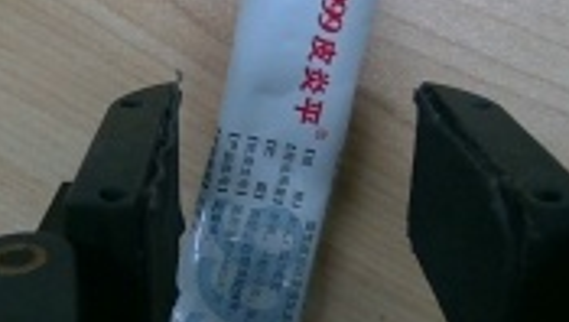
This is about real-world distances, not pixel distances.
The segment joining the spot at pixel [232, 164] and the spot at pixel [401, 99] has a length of 0.035 meters.
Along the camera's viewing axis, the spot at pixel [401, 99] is 0.128 meters out.
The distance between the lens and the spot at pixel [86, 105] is 0.128 meters.
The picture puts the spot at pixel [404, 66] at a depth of 0.127 meters.
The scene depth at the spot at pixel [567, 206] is 0.071 meters.
